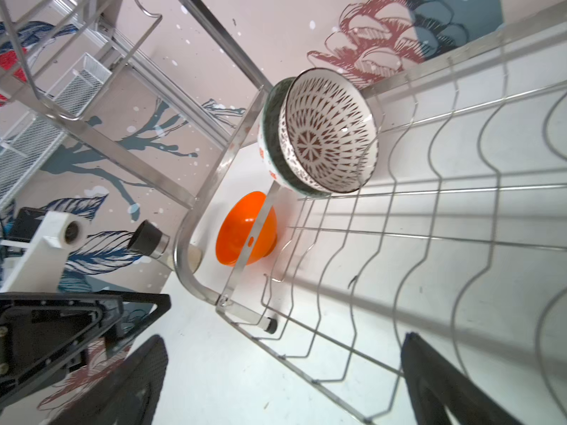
<question>To slide the steel dish rack near [473, 251] away from the centre of the photo, which side of it should you push on, right or left?</question>
<answer>Left</answer>
<question>Would you be wrong to say the steel dish rack near [473, 251] is in neither the centre nor the right of the picture?</question>
<answer>Yes</answer>
